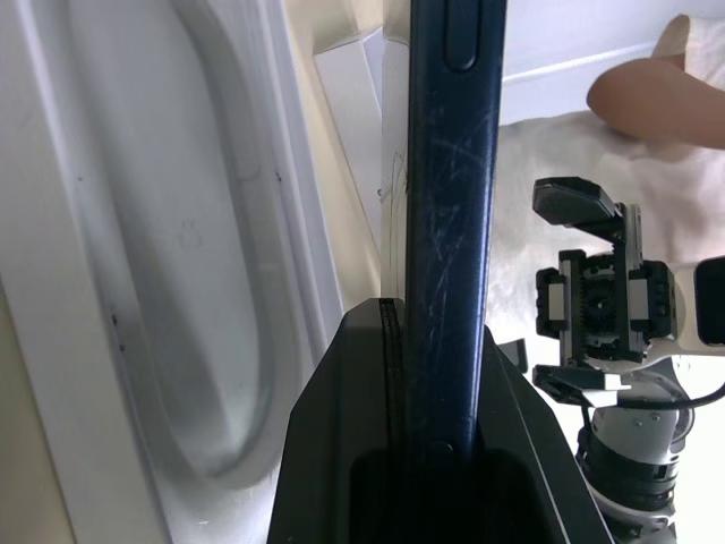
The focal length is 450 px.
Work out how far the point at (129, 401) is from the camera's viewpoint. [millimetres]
approximately 77 mm
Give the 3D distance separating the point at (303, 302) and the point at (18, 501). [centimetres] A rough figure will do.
approximately 10 cm
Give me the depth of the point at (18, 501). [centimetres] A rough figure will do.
approximately 7 cm
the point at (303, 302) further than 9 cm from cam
yes
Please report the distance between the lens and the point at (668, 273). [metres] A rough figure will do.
approximately 0.21 m
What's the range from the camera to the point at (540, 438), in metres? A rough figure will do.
approximately 0.06 m
